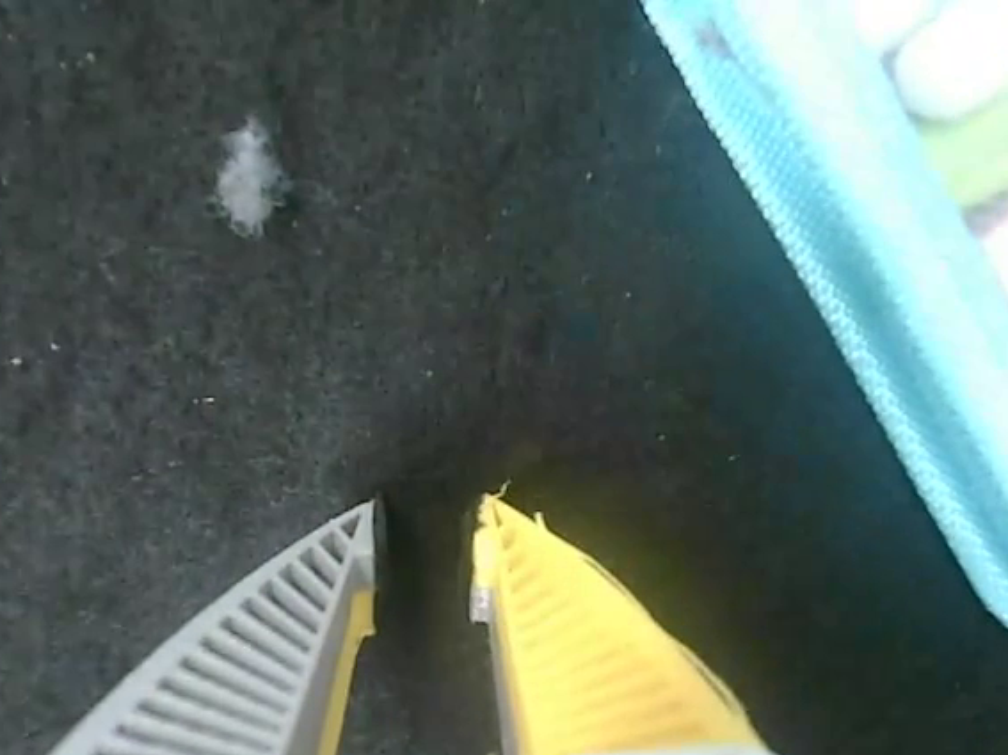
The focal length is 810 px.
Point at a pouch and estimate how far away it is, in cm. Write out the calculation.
Position in the image: (859, 286)
Edge pixels: (830, 332), (980, 247)
Apparent span = √((980 − 830)² + (332 − 247)²) = 172 px
Actual span ≈ 2.2 cm
Distance from the camera = focal length × actual span / apparent span = 810 × 2.2 / 172 = 10.4 cm
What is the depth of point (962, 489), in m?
0.109
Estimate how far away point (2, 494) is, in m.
0.116
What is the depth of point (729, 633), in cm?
12.2
